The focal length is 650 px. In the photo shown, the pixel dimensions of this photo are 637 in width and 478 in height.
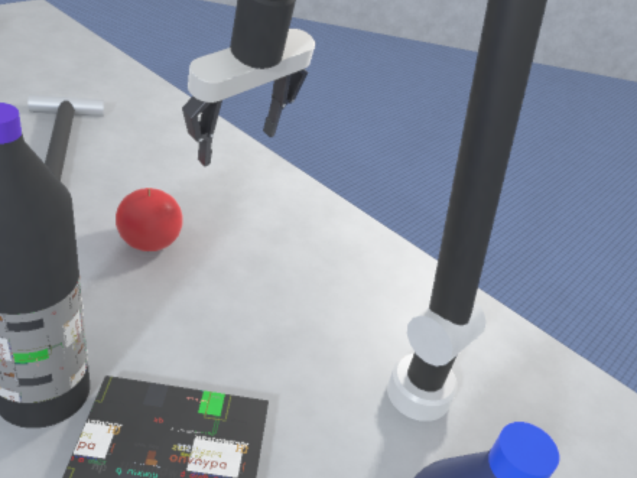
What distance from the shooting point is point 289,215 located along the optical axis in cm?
94.1

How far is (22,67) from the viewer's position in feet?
3.76

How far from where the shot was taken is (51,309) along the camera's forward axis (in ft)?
1.76

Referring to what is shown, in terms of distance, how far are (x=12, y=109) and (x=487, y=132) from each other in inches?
13.93

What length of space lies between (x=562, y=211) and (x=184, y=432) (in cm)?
236.9

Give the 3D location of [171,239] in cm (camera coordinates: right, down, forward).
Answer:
(-18.2, 0.0, 81.1)

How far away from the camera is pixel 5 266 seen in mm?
491

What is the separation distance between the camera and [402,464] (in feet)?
2.13

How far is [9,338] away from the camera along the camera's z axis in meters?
0.54

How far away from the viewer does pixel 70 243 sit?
525 mm

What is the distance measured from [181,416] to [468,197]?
342 mm

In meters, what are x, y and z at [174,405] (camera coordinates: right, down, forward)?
(-0.141, 0.163, 0.637)

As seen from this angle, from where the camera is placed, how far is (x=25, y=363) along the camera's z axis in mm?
560

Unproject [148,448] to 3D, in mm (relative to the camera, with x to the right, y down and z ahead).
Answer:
(-156, 192, 596)

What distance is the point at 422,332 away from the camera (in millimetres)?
636
